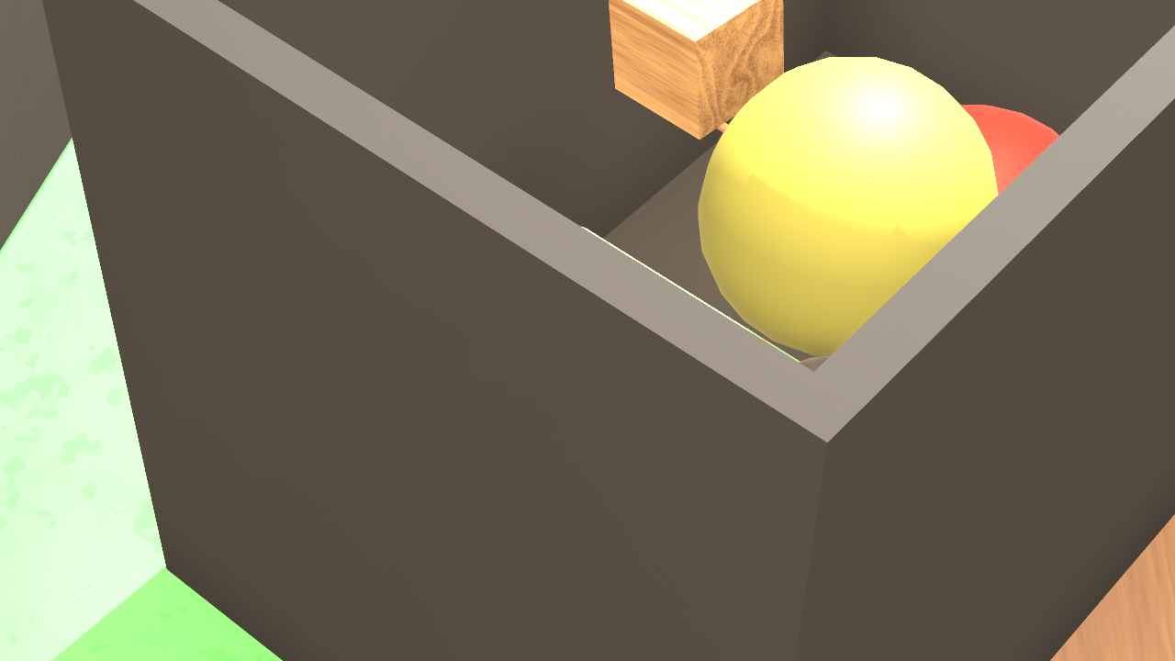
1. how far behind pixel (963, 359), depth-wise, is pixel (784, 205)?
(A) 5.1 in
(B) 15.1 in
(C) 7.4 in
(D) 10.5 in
(A) 5.1 in
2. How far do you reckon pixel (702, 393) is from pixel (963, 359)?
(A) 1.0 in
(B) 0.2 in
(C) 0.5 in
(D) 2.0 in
(D) 2.0 in
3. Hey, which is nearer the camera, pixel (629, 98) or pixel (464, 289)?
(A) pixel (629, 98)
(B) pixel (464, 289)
(B) pixel (464, 289)
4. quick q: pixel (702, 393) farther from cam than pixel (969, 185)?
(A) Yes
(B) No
(B) No
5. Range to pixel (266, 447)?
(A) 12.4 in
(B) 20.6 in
(B) 20.6 in
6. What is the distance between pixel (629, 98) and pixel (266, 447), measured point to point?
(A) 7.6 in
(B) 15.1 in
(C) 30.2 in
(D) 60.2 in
(A) 7.6 in
